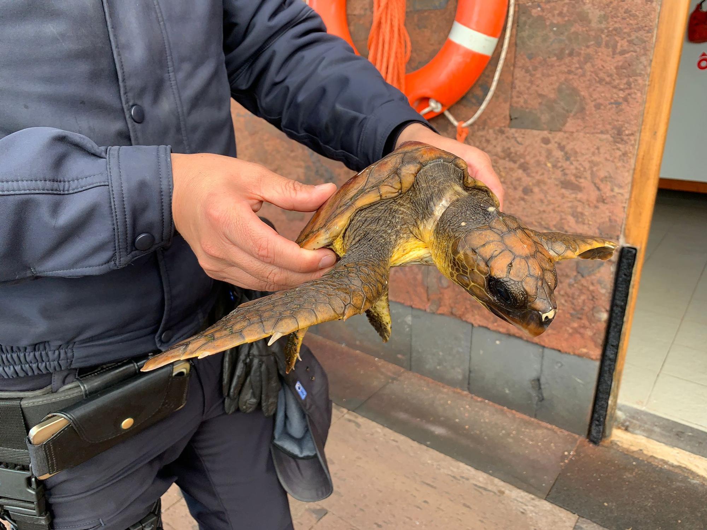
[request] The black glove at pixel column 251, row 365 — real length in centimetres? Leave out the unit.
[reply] 21.6
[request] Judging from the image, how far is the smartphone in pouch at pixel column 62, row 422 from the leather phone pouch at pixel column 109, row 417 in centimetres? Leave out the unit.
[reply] 3.9
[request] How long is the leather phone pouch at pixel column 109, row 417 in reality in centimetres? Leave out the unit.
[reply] 16.5
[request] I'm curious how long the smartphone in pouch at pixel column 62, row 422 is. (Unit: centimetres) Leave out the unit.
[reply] 15.3
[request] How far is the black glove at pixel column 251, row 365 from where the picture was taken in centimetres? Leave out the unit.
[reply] 69.4
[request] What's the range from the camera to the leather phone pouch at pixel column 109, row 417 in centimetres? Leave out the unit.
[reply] 56.0
